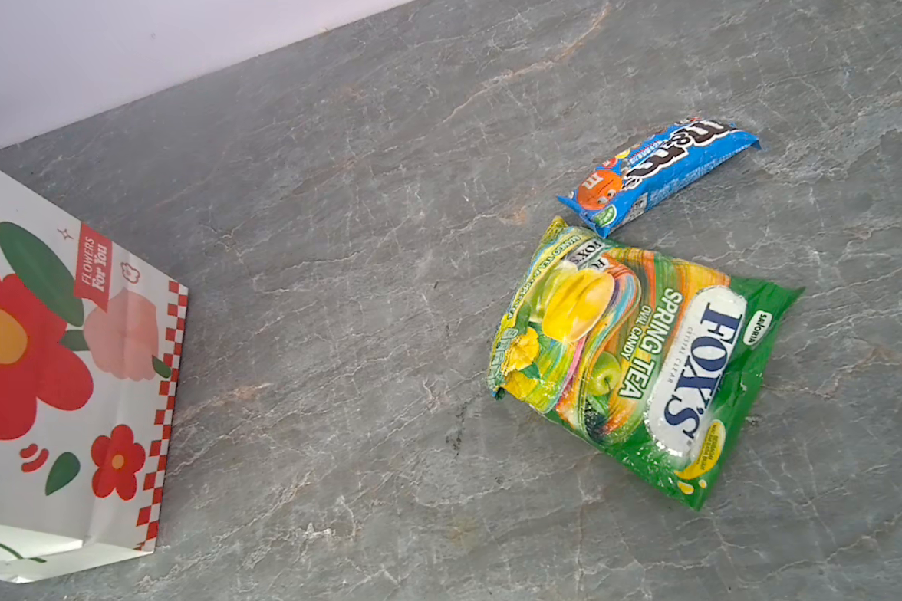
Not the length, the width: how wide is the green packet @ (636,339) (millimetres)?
141 millimetres
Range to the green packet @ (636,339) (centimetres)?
28.0 centimetres
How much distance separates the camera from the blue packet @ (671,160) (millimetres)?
321 millimetres
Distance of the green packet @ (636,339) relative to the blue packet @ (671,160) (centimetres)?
11.8 centimetres
